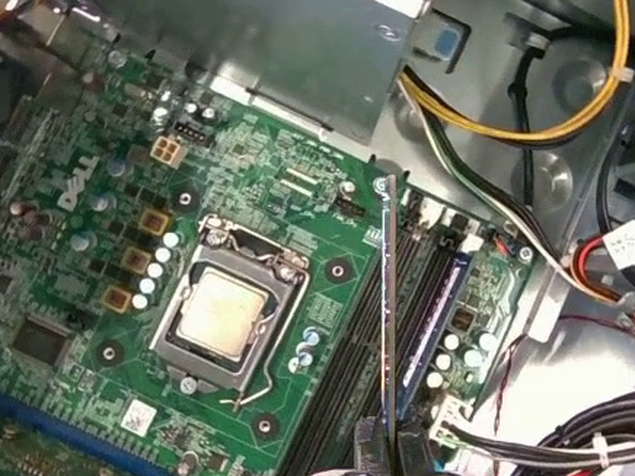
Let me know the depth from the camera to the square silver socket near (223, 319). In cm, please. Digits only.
25.3
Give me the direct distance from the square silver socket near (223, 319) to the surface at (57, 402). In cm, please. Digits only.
8.2
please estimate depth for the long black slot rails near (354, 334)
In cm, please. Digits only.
25.2
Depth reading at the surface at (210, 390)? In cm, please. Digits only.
25.6
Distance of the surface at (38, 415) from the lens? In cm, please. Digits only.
25.3
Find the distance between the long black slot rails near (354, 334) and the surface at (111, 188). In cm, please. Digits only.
12.5
